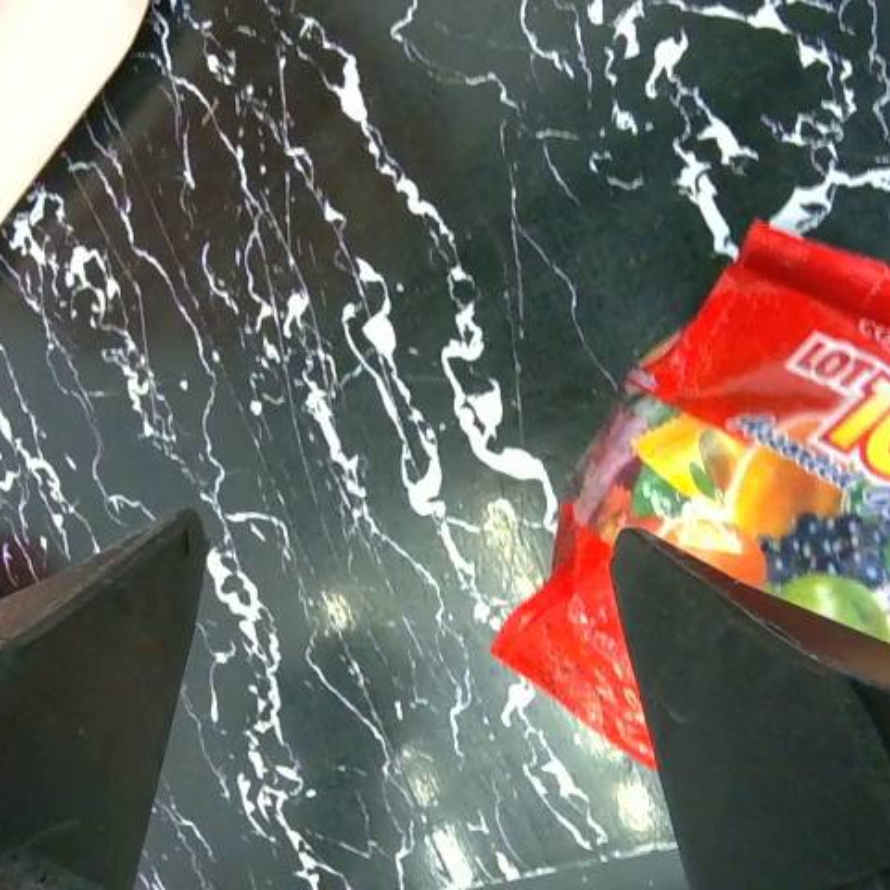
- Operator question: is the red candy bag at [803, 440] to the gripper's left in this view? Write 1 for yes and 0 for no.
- 0
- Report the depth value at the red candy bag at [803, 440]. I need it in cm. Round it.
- Approximately 22 cm
